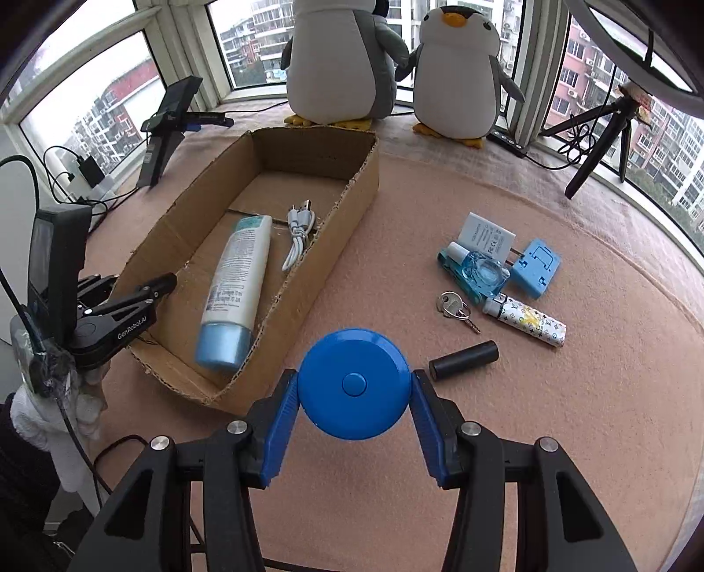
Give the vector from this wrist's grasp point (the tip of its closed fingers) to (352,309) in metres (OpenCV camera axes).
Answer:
(-0.001, -0.030, 0.096)

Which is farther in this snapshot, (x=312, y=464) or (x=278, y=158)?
(x=278, y=158)

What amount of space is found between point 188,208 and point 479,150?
367 millimetres

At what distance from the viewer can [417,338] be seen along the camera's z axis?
0.688 ft

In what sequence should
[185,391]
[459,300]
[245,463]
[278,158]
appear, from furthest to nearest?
[278,158] → [459,300] → [185,391] → [245,463]

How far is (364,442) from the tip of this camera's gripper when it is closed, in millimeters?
79

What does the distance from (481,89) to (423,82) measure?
7.9 cm

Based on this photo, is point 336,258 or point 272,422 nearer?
point 272,422

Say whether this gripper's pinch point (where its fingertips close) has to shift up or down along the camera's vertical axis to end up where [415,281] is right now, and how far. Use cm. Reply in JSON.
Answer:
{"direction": "up", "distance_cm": 5.4}

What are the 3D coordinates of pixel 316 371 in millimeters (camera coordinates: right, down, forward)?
(-15, 29, 110)

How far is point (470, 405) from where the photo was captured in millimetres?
182

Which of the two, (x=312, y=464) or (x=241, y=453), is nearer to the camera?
(x=241, y=453)

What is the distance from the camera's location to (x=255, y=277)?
0.702 feet

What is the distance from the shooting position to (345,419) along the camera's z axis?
0.105 metres

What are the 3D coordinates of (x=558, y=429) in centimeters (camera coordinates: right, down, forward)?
(17.1, 10.7, 15.8)

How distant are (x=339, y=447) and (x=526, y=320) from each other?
17.8cm

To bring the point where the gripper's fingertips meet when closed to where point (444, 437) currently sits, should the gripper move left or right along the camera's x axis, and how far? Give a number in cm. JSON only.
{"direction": "right", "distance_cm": 2.7}

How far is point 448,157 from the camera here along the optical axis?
29.3cm

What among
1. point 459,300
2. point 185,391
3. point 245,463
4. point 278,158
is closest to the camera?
point 245,463

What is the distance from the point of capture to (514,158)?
28.0cm

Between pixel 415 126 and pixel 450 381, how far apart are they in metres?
0.353

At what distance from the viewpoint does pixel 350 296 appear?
23.2 cm

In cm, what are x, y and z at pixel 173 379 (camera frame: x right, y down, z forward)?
(-13.7, 5.9, 16.7)

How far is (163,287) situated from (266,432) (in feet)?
0.742

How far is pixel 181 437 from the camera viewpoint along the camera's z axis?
0.665 feet

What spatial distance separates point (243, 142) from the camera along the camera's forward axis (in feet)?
0.878

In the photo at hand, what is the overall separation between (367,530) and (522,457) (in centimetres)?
14.8
